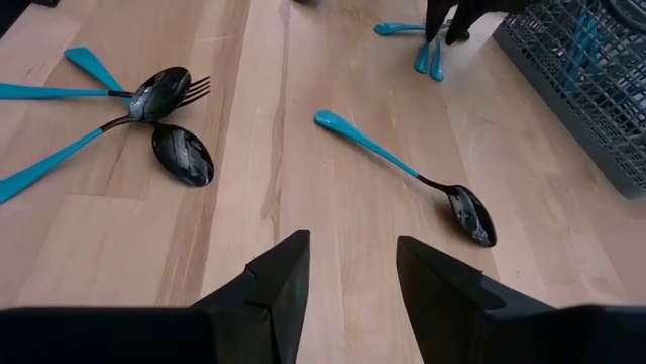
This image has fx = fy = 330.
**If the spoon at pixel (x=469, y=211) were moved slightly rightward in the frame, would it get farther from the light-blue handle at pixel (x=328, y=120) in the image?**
yes

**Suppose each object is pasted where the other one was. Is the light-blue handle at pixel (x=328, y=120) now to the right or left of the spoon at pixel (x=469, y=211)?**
right

